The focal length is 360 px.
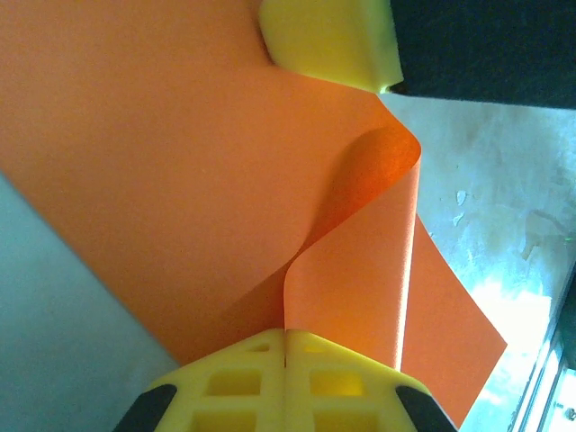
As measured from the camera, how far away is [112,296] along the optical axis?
0.071 meters

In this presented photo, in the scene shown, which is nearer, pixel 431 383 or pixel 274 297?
pixel 274 297

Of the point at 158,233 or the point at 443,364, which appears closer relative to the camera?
the point at 158,233

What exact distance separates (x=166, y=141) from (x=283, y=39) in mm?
38

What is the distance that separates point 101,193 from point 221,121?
3.2cm

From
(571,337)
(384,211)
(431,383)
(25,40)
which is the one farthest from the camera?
(571,337)

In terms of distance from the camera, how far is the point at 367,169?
117 mm

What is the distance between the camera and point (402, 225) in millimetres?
113

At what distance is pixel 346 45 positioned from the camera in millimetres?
71

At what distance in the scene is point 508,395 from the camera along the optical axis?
0.204m

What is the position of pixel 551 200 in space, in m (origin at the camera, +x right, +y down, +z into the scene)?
(0.189, -0.013, 0.245)

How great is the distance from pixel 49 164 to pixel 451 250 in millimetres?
152

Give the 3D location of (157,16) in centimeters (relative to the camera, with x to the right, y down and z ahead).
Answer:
(-2.7, -4.3, 7.5)

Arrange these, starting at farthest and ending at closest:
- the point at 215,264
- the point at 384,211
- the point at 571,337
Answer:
the point at 571,337 → the point at 384,211 → the point at 215,264

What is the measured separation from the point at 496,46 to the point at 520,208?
0.184 metres

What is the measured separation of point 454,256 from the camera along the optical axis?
15.9 cm

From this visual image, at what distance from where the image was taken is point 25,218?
0.062 m

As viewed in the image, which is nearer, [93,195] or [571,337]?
[93,195]

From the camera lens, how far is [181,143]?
0.260ft

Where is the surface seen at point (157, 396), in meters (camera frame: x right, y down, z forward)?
(-0.022, 0.031, 0.061)

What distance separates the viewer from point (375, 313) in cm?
10.7

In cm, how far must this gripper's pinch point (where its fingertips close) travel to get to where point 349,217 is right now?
4.3

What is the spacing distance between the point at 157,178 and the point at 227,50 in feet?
0.119

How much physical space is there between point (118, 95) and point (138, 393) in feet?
0.204

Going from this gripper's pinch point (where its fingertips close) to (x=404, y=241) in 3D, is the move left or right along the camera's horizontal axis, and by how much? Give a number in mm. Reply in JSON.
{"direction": "right", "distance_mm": 38}

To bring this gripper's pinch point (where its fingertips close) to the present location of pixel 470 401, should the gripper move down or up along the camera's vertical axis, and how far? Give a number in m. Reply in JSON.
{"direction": "down", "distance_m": 0.051}

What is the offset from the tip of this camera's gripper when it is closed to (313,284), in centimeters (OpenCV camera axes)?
(0.8, -1.6, 0.6)
